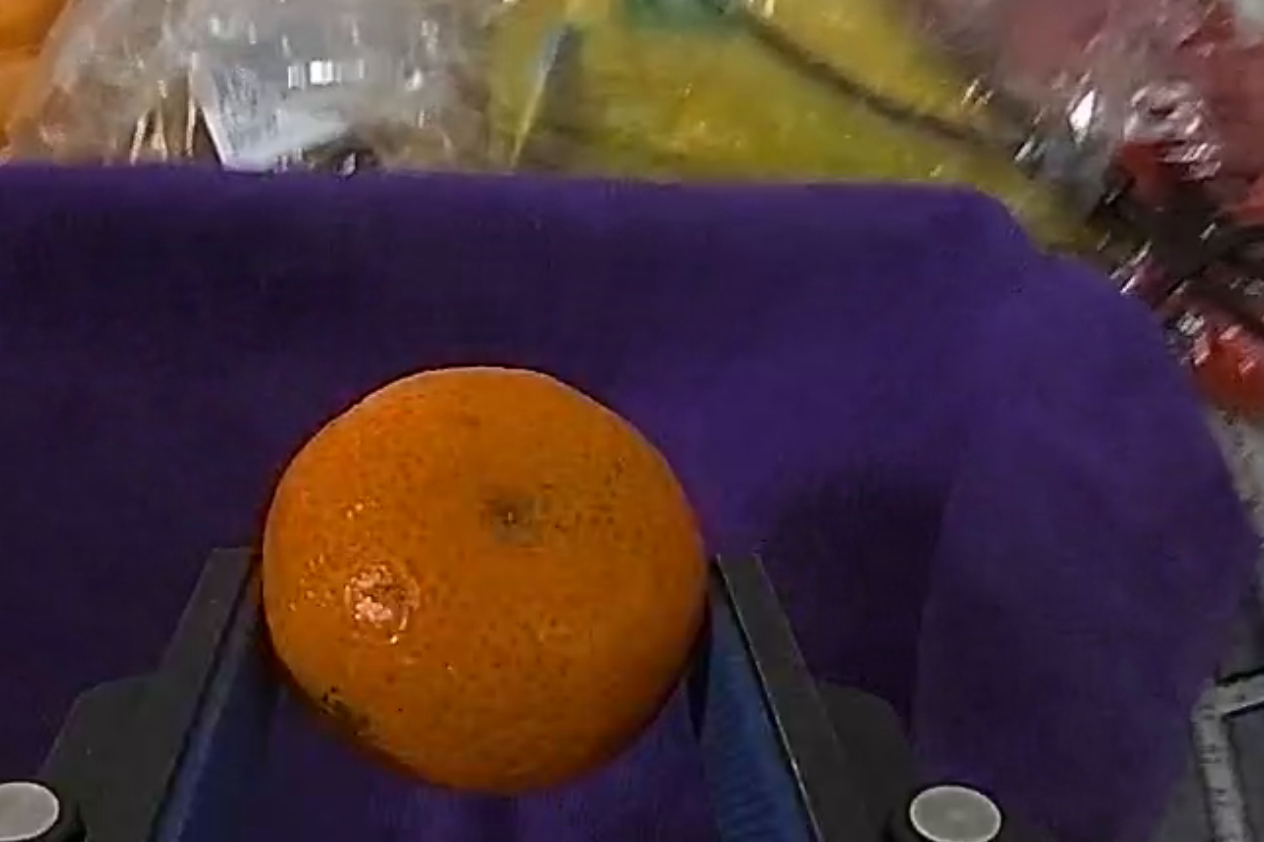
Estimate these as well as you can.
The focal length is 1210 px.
Query: Camera-to-orange @ (487, 576) range?
Result: About 10.2 centimetres
Query: Let's figure out how wide the orange @ (487, 576) is.
Result: About 4.1 centimetres
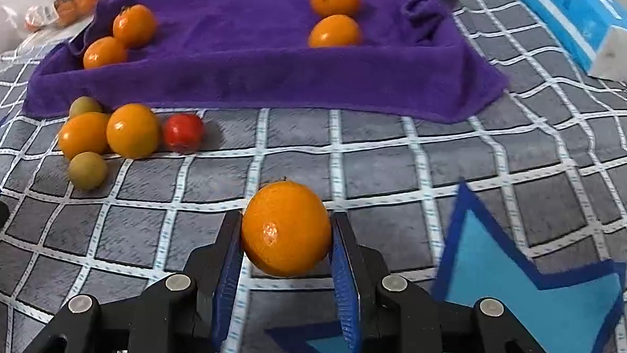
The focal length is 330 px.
Query: Camera-to-purple towel range?
Result: About 26.4 centimetres
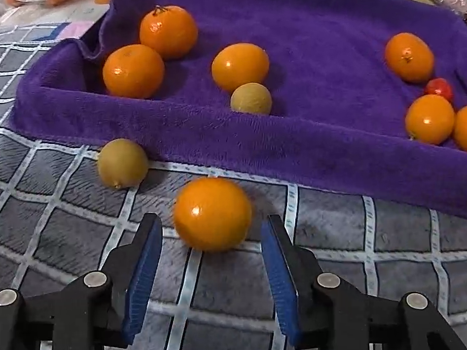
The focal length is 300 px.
Query: Camera-to-orange @ (212, 211) range?
Result: About 12.3 centimetres
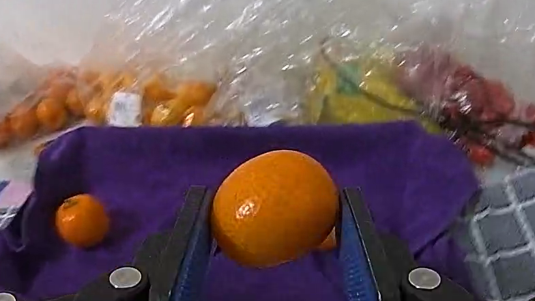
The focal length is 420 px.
Query: Camera-to-orange @ (276, 205) range?
Result: About 10.2 centimetres
